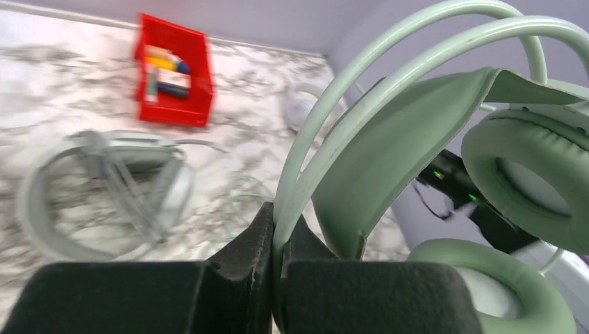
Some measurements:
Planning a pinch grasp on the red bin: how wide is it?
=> Approx. 12.2 centimeters.
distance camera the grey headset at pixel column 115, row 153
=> Approx. 39.2 centimeters.
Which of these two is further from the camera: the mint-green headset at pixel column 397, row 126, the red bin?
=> The red bin.
